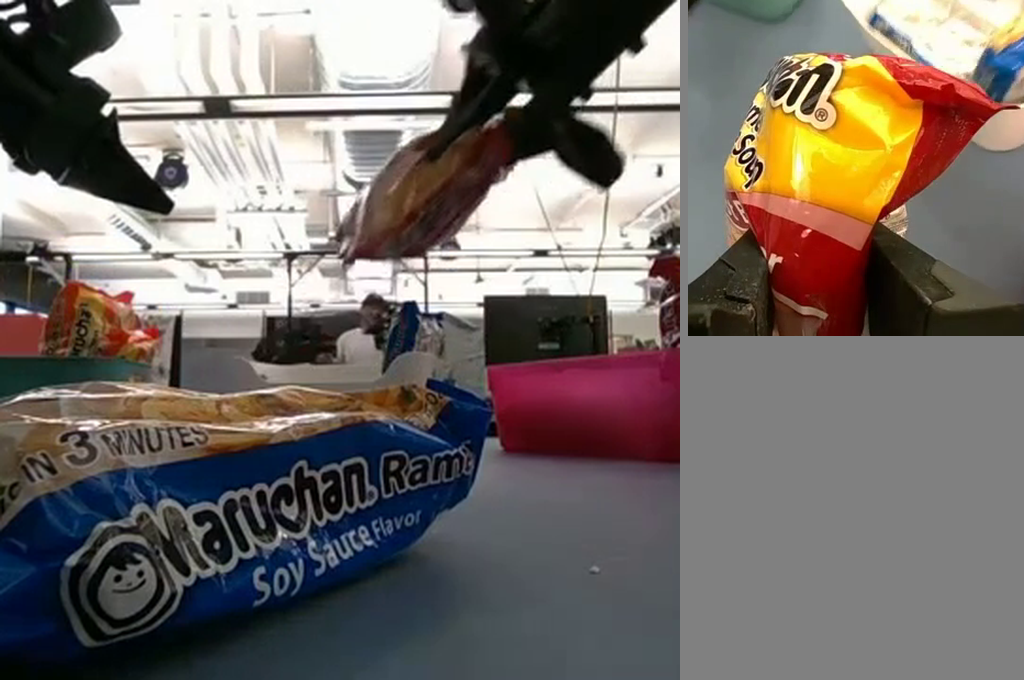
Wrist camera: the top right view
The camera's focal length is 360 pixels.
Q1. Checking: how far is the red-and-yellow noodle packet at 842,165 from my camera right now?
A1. 7.3 centimeters

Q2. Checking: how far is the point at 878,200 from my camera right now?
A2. 7.6 centimeters

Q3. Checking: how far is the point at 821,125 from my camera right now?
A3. 7.3 centimeters

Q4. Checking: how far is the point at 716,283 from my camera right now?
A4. 6.1 centimeters

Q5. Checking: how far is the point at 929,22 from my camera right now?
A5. 33.0 centimeters

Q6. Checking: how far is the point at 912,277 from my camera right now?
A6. 7.1 centimeters

